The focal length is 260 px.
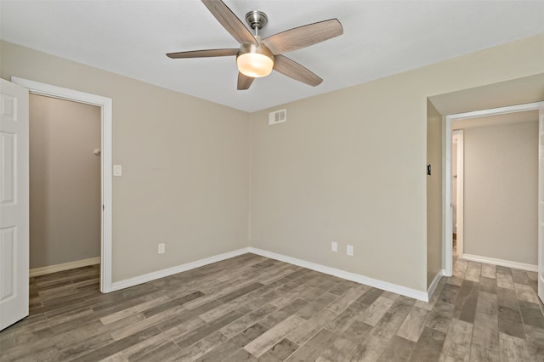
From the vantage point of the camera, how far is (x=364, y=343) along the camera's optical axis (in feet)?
6.50

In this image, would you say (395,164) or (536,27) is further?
(395,164)

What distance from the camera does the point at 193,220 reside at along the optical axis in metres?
3.68

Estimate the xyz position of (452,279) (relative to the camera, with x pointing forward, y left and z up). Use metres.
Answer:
(3.31, -2.33, -1.27)

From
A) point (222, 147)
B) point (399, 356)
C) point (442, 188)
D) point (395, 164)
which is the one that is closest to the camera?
point (399, 356)

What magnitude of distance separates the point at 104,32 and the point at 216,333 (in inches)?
104

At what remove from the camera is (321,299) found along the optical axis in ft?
8.87

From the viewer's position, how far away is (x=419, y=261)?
2736 millimetres

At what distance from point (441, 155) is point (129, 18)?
3743 millimetres

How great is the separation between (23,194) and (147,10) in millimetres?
1908

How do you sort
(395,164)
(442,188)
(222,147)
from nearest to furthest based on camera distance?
(395,164) → (442,188) → (222,147)

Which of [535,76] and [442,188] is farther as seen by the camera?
[442,188]

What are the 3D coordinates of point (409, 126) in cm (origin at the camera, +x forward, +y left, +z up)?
(279, -149, 60)

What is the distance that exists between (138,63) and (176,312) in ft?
8.24

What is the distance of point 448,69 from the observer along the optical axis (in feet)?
8.30

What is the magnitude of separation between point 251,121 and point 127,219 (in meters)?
2.48

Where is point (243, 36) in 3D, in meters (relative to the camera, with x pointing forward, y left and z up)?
(1.63, 0.18, 0.92)

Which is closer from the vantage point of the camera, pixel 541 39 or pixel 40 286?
pixel 541 39

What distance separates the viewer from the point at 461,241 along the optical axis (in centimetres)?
428

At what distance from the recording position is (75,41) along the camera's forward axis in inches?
88.7

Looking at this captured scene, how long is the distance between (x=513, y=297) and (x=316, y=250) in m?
2.16

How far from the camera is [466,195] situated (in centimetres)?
426

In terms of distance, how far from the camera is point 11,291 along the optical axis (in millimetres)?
2166
